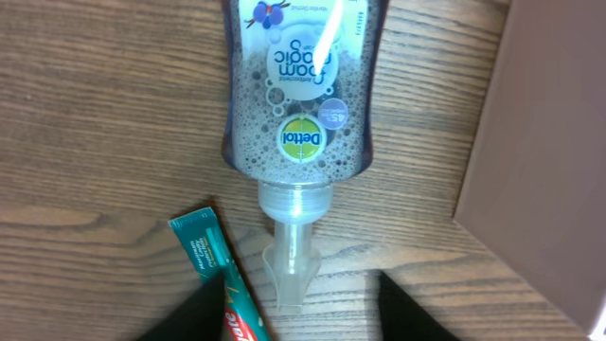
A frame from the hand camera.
(1) left or right to line up w/ the small toothpaste tube seen at (196, 228)? Reply in plain English.
Solution: Looks like left.
(2) Is the gripper going to be short of the small toothpaste tube seen at (196, 228) even after moving 6 cm in the direction it points?
Solution: yes
